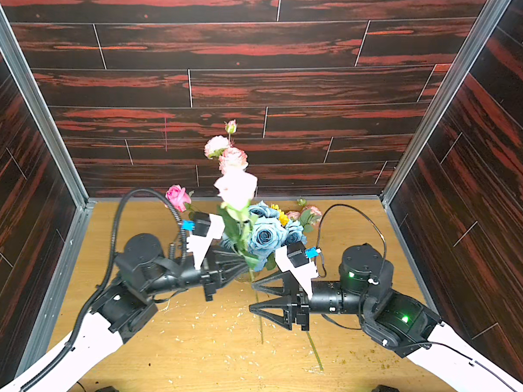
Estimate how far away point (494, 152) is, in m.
0.77
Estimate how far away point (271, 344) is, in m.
0.88
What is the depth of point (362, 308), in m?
0.49
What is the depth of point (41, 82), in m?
0.91
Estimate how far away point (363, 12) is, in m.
0.76
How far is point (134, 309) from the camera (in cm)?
50.1
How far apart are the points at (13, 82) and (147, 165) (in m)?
0.43
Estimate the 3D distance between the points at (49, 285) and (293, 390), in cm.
81.6
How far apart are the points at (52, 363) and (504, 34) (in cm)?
115.1
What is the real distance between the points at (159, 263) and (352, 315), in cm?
32.6
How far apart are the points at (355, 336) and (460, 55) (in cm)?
80.5
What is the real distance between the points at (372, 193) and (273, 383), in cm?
84.0
